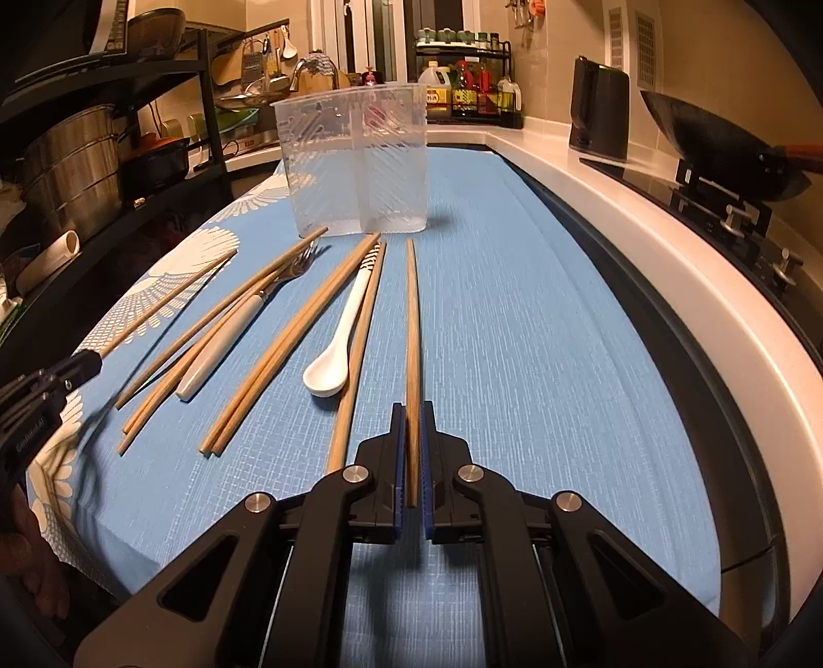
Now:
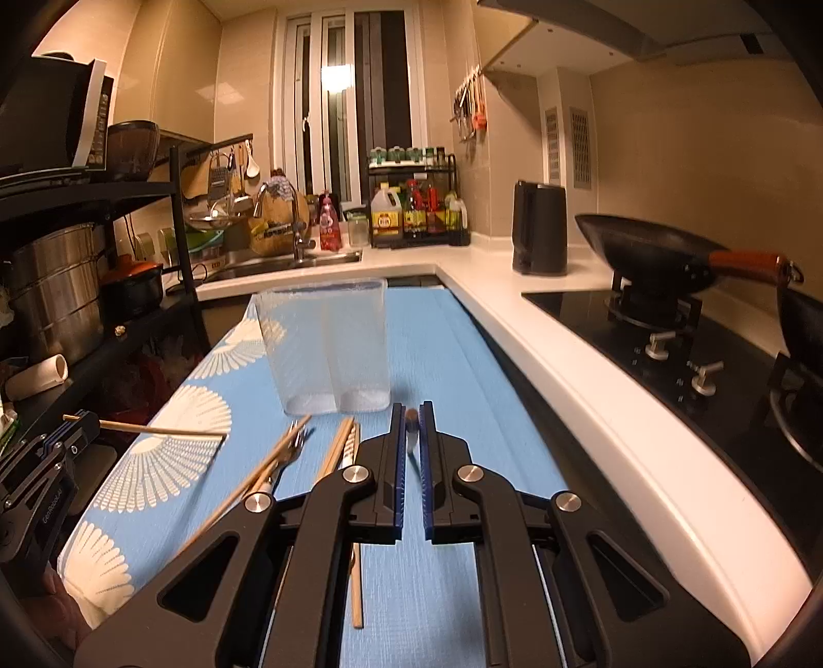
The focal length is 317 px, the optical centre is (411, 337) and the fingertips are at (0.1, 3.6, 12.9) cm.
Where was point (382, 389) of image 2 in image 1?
[418, 215]
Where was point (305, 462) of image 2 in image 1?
[311, 276]
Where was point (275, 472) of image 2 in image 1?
[274, 285]
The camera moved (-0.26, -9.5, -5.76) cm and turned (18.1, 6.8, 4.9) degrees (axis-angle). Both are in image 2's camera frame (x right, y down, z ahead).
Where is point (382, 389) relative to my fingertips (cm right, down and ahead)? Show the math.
Match in image 1: (418, 215)
Lens distortion: too large to triangulate
Depth ≈ 38.2 cm
Right of the camera ≈ -3.4 cm
Down from the camera ≈ 6.4 cm
Offset = (right, down, depth) − fingertips = (-3.4, 6.4, 38.2) − (0.1, 3.6, 12.9) = (-3.5, 2.8, 25.3) cm
Between the fingers? no
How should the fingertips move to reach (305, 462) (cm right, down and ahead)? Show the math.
Match in image 1: (311, 276)
Lens distortion: too large to triangulate
Depth ≈ 30.0 cm
Right of the camera ≈ -11.1 cm
Down from the camera ≈ 13.2 cm
Offset = (right, down, depth) − fingertips = (-11.1, 13.2, 30.0) − (0.1, 3.6, 12.9) = (-11.2, 9.6, 17.1) cm
Between the fingers? no
